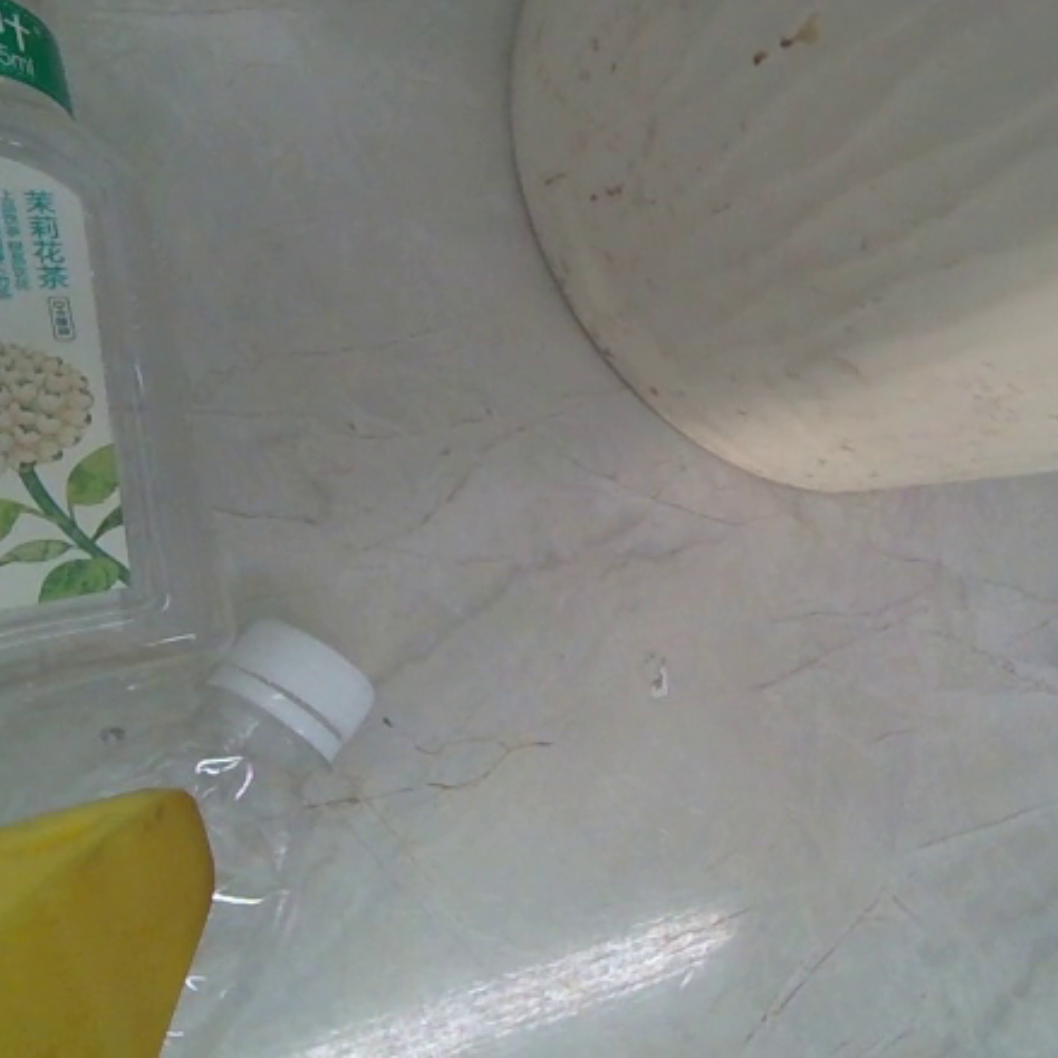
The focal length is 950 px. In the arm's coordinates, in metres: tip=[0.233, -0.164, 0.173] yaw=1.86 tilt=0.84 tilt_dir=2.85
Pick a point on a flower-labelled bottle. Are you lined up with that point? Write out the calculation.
Flower-labelled bottle: at (8, 384)
Spot straight below the gripper: (344, 763)
Error right in the image ≈ -0.066 m
Error up in the image ≈ 0.063 m
Image right, in the arm's axes = (cos(yaw), sin(yaw)) = (cos(1.86), sin(1.86)) = (-0.285, 0.958)
Image up, in the arm's axes = (-sin(yaw), cos(yaw)) = (-0.958, -0.285)
Move = error right × image right + error up × image up = -0.066 × (-0.285, 0.958) + 0.063 × (-0.958, -0.285) = (-0.042, -0.081) m
Target = tip + move = (0.233, -0.164) + (-0.042, -0.081) = (0.191, -0.245) m
Length of the move = √((-0.042)² + (-0.081)²) = 0.091 m
Lined up (within 0.02 m)? 0.091 ≥ 0.02, so no
